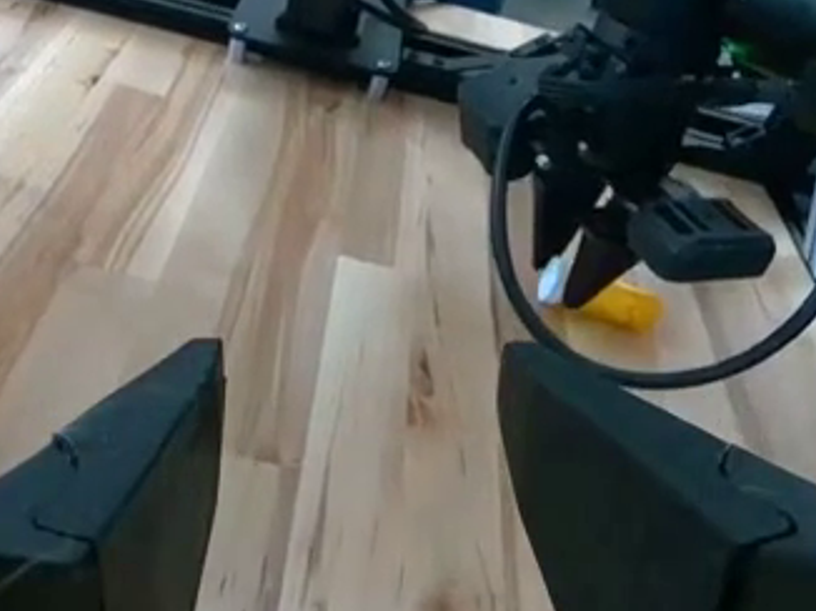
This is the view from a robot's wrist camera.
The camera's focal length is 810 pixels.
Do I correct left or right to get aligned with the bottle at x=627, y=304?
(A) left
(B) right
(B)
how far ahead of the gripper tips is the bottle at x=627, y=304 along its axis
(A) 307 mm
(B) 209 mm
(A)
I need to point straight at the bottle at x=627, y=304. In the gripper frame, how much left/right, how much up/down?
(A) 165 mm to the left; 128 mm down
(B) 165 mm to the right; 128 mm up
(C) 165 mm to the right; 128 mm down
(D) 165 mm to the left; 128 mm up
(C)
